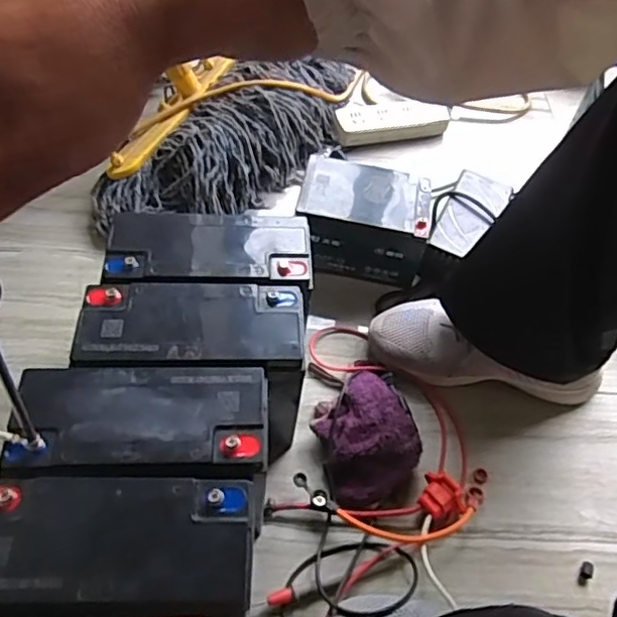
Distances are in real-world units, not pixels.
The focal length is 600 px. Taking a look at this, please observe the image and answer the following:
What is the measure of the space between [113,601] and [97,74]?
0.994 feet

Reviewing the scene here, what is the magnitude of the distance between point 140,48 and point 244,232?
1.087ft

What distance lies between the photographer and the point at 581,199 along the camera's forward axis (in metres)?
0.453

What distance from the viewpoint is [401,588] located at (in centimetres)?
54.3

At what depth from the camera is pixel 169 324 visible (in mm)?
473

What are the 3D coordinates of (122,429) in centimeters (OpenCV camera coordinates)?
(-12.8, 8.1, 42.5)

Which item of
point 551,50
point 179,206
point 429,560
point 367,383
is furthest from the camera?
point 179,206

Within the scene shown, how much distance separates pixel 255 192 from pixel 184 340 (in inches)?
13.84

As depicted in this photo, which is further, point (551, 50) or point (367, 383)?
point (367, 383)

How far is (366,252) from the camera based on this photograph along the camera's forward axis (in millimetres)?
685

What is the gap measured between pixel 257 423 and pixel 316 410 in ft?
0.635

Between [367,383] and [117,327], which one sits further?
[367,383]

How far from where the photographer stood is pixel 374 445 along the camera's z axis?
570 mm

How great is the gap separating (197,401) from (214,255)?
5.35 inches

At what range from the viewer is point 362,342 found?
67.6cm

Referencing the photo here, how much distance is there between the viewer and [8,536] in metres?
0.384

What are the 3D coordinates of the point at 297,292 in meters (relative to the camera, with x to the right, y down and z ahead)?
(-0.009, -0.015, 0.506)

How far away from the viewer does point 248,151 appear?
29.43 inches

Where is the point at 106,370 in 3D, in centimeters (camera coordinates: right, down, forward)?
(-14.8, 4.3, 44.8)

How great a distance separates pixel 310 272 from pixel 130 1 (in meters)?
0.335

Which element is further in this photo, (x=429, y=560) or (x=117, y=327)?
(x=429, y=560)

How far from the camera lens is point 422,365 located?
630 millimetres

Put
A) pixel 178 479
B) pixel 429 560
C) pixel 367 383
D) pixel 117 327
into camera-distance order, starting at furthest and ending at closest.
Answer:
pixel 367 383, pixel 429 560, pixel 117 327, pixel 178 479
